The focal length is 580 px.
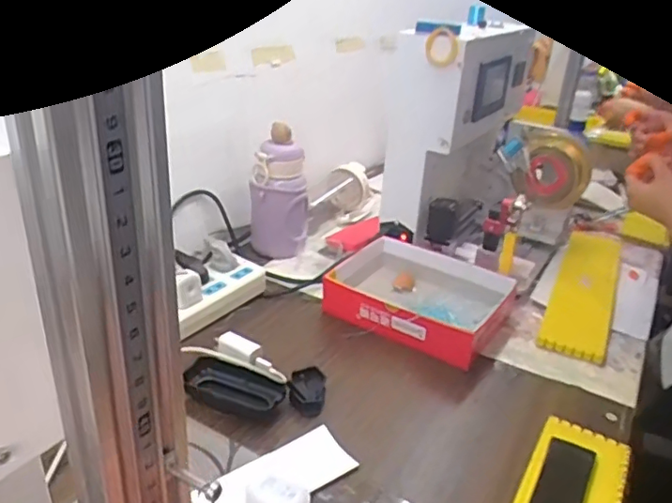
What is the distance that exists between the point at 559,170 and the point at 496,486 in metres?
0.54

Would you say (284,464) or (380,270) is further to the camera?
(380,270)

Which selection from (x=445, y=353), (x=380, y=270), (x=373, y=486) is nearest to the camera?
(x=373, y=486)

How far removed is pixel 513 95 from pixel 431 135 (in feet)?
0.77

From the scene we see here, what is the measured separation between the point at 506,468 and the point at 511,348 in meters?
0.20

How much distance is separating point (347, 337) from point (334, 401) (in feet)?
0.40

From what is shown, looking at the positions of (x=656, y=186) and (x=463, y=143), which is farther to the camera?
(x=463, y=143)

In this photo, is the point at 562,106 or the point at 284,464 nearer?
the point at 284,464

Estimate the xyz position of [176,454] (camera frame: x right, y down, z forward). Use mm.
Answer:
(-65, 83, 237)

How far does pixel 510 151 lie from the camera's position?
931 mm

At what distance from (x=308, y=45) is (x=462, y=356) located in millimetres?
994

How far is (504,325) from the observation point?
2.576ft

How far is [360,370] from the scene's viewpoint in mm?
680

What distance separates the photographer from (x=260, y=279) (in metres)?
0.81

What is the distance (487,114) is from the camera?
37.85 inches

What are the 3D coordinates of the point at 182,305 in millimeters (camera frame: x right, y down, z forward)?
(-187, 66, 709)

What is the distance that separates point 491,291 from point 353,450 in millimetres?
322

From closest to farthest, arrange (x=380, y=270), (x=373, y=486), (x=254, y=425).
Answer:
(x=373, y=486), (x=254, y=425), (x=380, y=270)

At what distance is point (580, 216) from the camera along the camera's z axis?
114.7 centimetres

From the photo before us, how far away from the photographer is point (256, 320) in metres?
0.78

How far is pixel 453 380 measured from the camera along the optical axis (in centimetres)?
68.8

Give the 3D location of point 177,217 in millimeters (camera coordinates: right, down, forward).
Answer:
(-227, -49, 836)

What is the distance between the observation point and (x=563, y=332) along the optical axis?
0.97 m
